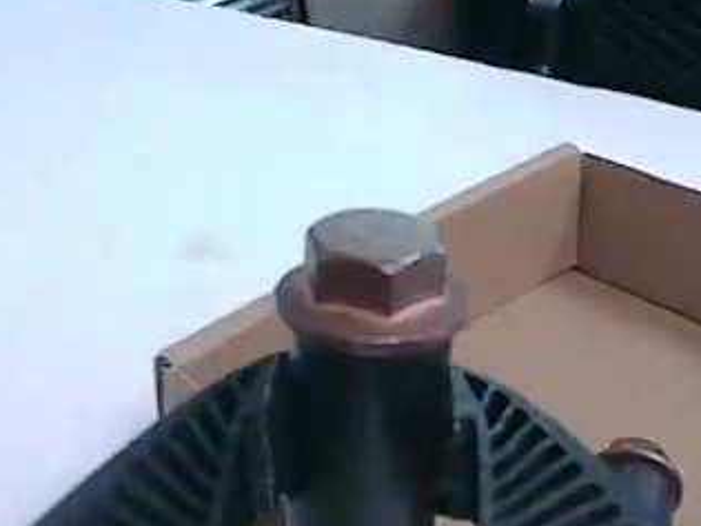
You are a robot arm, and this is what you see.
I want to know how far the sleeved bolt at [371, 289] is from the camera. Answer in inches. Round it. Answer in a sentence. The camera is separated from the sleeved bolt at [371, 289] by 4 in.
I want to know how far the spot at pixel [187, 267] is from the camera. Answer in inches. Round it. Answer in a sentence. The camera is separated from the spot at pixel [187, 267] by 12 in.
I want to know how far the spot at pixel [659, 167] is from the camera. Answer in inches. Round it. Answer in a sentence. The camera is separated from the spot at pixel [659, 167] by 15 in.
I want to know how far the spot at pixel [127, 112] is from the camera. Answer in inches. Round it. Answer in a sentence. The camera is separated from the spot at pixel [127, 112] by 16 in.
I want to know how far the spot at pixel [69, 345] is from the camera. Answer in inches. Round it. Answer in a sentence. The camera is separated from the spot at pixel [69, 345] by 11 in.
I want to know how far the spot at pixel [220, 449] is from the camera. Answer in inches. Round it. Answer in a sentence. The camera is separated from the spot at pixel [220, 449] by 4 in.
